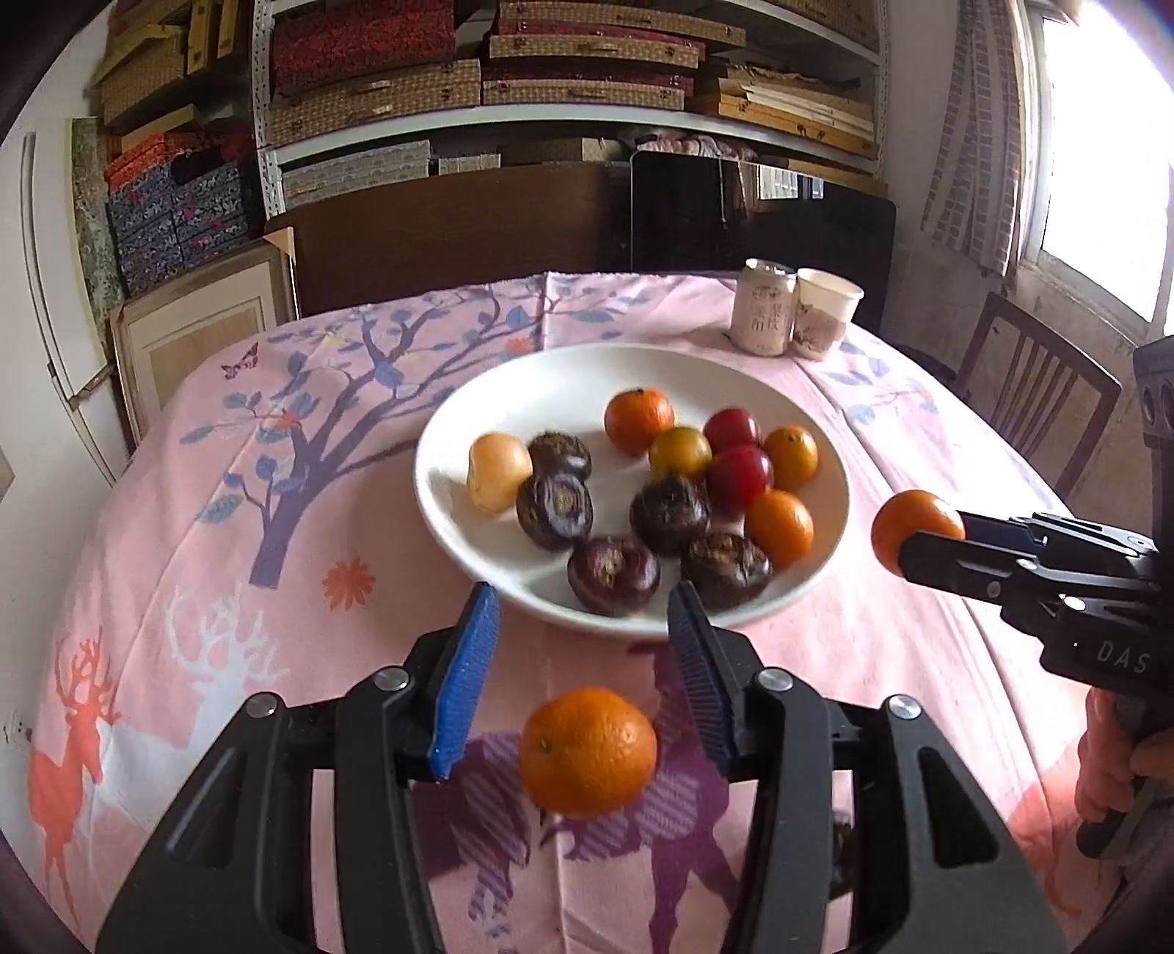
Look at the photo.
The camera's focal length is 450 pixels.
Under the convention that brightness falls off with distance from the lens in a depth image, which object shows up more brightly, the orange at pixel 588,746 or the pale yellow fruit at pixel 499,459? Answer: the orange
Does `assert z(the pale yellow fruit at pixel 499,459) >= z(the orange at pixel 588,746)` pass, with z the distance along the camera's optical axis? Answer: yes
